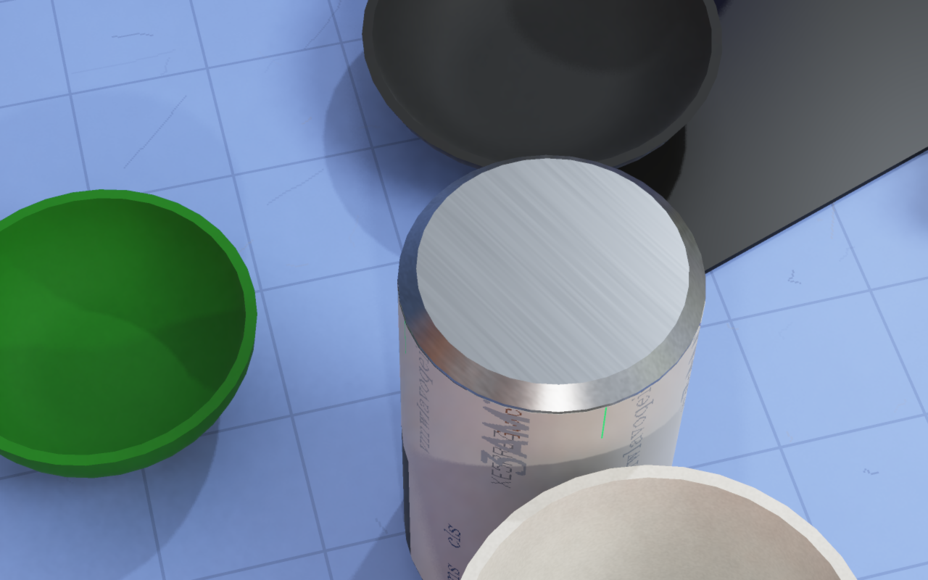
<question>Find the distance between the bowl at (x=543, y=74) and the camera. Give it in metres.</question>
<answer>roughly 0.605 metres</answer>
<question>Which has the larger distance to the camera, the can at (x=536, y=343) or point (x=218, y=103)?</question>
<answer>point (x=218, y=103)</answer>
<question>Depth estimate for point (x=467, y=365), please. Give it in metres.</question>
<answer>roughly 0.413 metres</answer>
